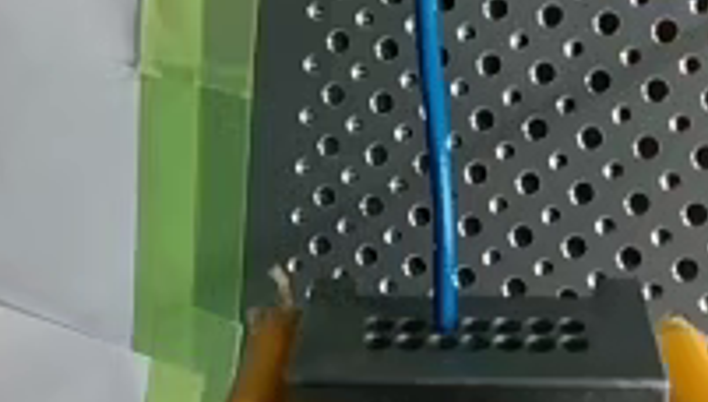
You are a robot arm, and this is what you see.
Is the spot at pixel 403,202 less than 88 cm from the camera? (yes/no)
yes
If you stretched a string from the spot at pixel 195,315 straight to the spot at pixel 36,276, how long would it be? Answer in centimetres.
It's about 8.2 cm.
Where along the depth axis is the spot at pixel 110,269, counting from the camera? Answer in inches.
It's roughly 18.3 in from the lens.
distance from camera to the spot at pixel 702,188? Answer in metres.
Maybe 0.353 m.
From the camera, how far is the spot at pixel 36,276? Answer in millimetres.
Estimated at 486 mm.
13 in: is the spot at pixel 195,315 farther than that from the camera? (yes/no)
yes
